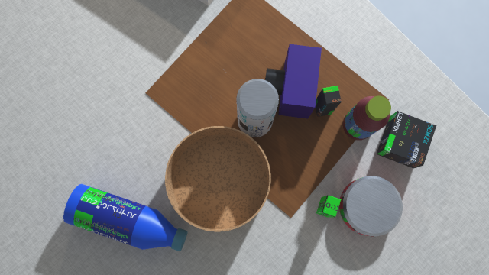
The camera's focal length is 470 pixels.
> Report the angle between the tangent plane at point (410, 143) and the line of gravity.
90°
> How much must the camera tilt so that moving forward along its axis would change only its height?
10°
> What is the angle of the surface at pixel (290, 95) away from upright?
90°
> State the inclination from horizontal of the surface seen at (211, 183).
0°
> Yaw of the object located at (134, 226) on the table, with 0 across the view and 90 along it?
19°
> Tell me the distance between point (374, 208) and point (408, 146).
4 in
